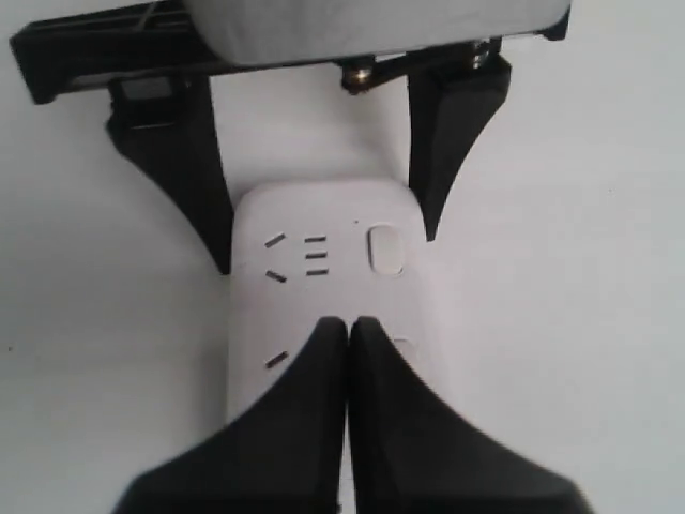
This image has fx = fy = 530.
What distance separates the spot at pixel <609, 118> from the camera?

25.2 centimeters

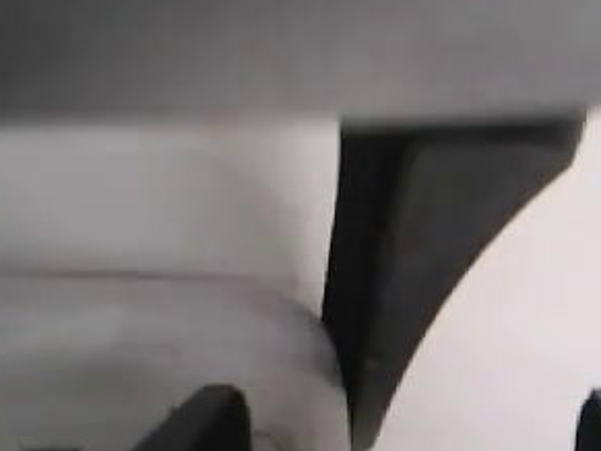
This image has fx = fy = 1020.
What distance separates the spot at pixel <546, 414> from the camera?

18.4 centimeters

